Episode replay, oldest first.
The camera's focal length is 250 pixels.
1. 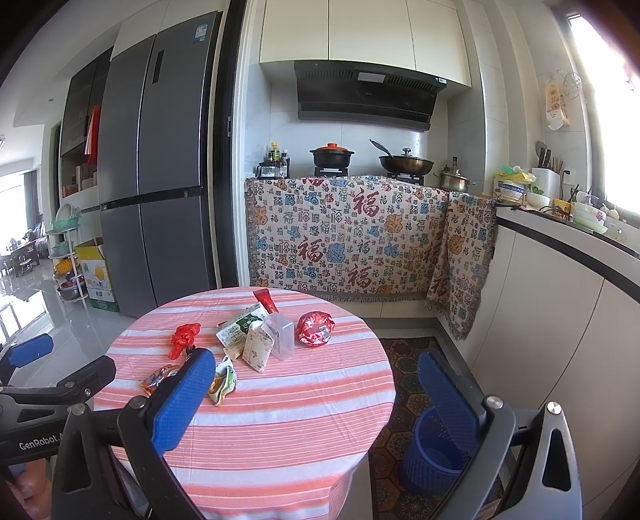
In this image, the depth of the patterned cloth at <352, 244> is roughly 117.6 cm.
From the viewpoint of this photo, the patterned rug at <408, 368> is 109.8 cm away.
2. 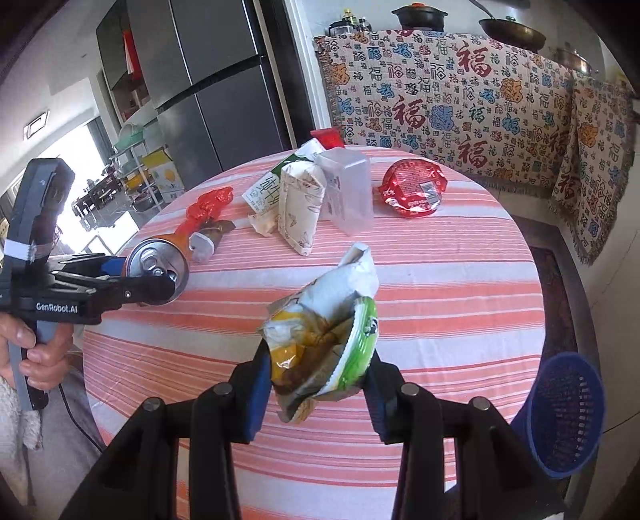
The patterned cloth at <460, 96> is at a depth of 57.2 cm.
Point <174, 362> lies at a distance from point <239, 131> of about 115.3 cm.
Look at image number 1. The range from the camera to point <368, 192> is 107.1 cm.
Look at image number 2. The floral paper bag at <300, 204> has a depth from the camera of 24.0 cm.
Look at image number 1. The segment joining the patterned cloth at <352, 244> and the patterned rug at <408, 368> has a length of 67.8 cm.
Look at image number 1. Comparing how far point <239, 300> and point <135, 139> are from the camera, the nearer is point <239, 300>.
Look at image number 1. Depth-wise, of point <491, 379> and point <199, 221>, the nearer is point <491, 379>.
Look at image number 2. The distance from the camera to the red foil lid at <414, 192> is 27.9 cm.
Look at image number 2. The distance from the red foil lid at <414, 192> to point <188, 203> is 45.5 cm.
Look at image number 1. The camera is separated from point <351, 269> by 122.4 cm.
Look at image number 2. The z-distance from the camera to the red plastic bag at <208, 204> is 35.6 cm.
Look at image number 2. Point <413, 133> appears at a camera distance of 77.1 cm.
